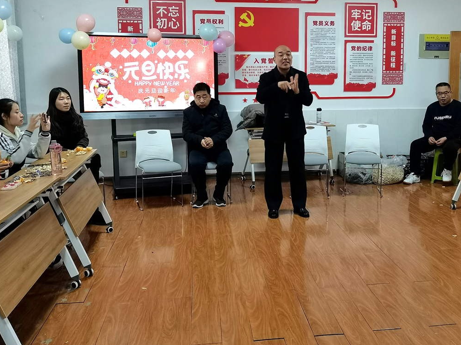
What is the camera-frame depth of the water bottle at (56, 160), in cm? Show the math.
Opposite edges: (54, 141), (55, 175)
Physical size across the view ≈ 23.4 cm
Size in the image = sqrt((55 - 54)^2 + (175 - 141)^2) = 34 px
Focal length ≈ 520 px
Distance from the camera = focal length * physical size / size in the image = 520 * 23.4 / 34 = 357.9 cm
